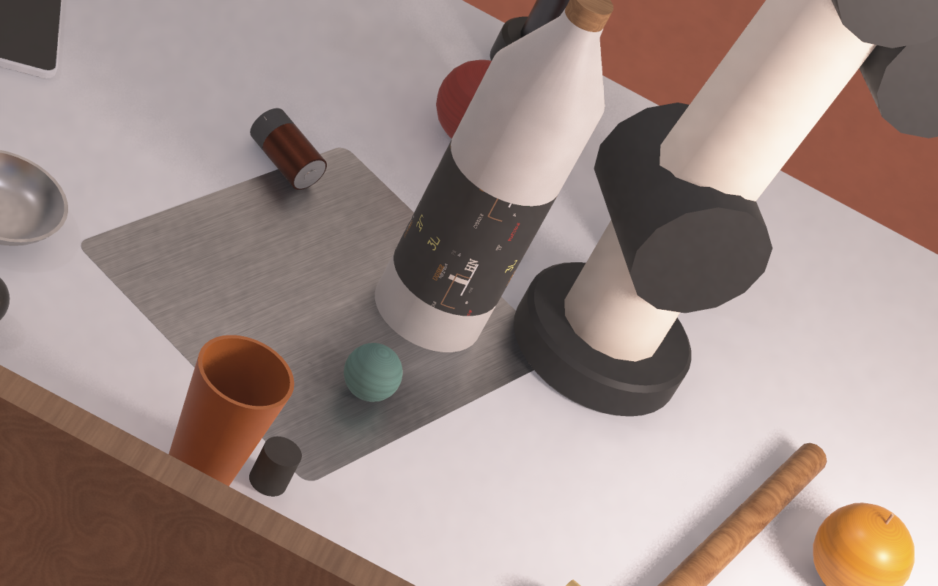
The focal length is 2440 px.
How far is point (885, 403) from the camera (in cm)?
203.3
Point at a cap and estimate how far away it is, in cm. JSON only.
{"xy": [275, 466], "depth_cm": 165.7}
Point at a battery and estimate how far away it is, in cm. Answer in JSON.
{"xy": [288, 149], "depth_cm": 191.6}
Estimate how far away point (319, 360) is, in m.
1.796
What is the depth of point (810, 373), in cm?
202.2
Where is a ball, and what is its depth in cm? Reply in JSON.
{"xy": [373, 372], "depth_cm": 175.5}
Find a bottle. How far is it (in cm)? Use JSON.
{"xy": [497, 181], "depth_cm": 174.9}
